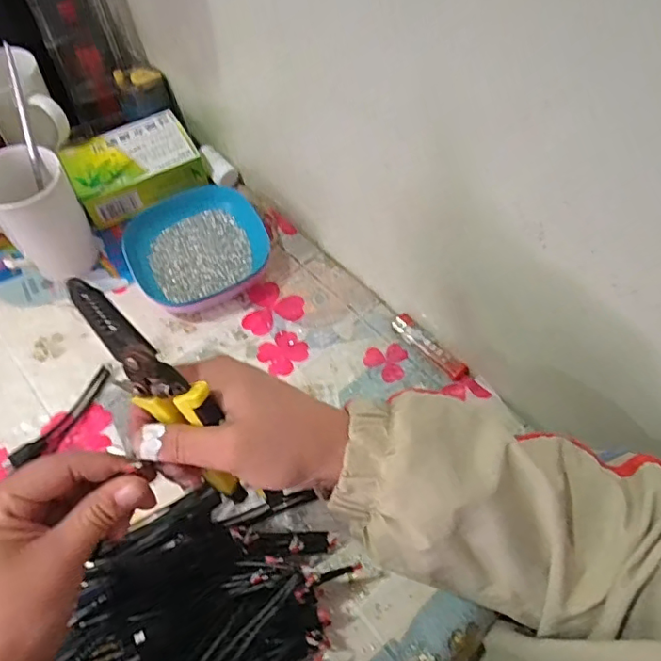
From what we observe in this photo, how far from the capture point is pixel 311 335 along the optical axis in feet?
1.77

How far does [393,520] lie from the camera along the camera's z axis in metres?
0.28

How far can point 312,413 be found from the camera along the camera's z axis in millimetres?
286

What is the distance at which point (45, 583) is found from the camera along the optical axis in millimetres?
261

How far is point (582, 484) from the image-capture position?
0.31 m

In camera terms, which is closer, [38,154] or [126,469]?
[126,469]

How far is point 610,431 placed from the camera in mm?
410

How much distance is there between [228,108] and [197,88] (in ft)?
0.19

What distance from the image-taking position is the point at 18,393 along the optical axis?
503mm

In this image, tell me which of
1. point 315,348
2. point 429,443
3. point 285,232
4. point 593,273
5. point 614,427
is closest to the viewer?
point 429,443

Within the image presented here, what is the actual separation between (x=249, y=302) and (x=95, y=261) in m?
0.17

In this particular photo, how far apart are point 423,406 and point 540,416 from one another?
223 millimetres

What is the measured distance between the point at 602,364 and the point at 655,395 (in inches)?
1.50

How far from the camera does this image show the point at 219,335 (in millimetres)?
541

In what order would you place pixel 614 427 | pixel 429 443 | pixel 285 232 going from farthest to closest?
pixel 285 232, pixel 614 427, pixel 429 443

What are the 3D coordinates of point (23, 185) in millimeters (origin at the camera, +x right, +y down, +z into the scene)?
(-293, -138, 516)

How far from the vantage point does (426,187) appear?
1.346ft

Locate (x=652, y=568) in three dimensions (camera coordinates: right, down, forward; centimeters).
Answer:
(16.6, 12.2, 27.7)

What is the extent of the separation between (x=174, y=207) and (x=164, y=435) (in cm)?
36.0

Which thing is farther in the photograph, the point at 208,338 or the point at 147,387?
the point at 208,338

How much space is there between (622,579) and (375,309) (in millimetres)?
331

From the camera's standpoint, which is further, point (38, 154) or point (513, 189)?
point (38, 154)

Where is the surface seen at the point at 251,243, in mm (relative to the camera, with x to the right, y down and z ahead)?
(-84, -94, 581)
